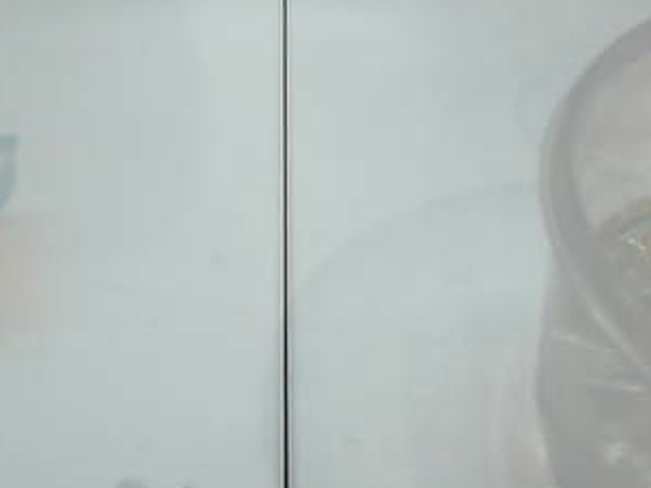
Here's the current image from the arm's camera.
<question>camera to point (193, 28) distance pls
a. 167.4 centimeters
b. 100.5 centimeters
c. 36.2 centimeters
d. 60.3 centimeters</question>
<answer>c</answer>
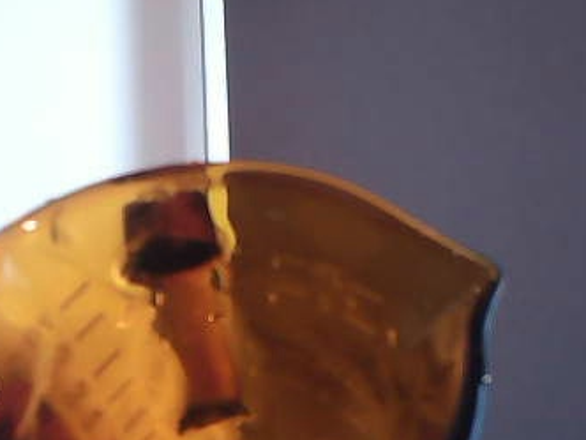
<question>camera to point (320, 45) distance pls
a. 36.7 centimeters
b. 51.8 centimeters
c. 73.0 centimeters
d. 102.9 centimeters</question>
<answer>b</answer>
